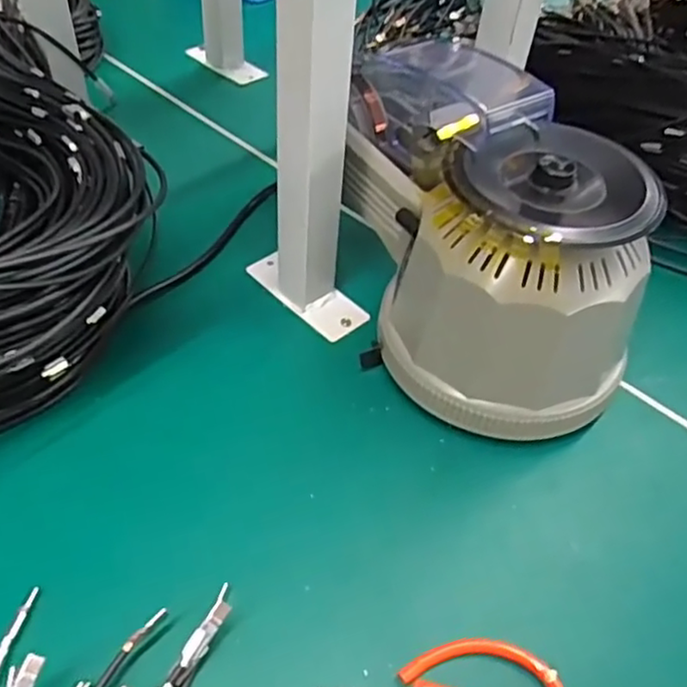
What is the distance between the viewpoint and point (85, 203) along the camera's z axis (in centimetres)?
36.8

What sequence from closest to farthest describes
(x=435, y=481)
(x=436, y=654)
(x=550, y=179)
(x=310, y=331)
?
(x=436, y=654), (x=550, y=179), (x=435, y=481), (x=310, y=331)

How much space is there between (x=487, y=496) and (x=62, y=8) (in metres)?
0.55

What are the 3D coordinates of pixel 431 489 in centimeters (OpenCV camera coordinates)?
(5.2, 8.6, 39.3)

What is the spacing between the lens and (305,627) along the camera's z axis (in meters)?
0.34

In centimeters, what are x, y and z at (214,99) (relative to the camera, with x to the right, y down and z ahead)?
(-13.3, -25.2, 68.7)

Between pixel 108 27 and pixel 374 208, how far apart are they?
1.739 feet

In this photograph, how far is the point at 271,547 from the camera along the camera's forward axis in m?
0.36

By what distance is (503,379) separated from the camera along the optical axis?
391 millimetres

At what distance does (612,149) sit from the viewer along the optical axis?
388mm

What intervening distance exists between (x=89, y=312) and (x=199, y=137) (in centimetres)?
28.0

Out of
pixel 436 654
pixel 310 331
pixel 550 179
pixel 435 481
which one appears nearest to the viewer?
pixel 436 654

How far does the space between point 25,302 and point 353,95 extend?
272mm

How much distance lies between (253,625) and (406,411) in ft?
0.53

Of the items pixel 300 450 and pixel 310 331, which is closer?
pixel 300 450

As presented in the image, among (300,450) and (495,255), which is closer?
(495,255)

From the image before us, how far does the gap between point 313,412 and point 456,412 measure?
0.09 meters

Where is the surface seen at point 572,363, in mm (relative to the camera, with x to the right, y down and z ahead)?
(132, 12, 381)

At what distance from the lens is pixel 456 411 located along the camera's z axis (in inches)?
16.04

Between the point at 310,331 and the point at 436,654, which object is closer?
the point at 436,654

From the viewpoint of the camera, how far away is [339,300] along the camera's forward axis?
49.2 cm

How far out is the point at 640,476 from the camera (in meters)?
0.42

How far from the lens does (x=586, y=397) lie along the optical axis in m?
0.40
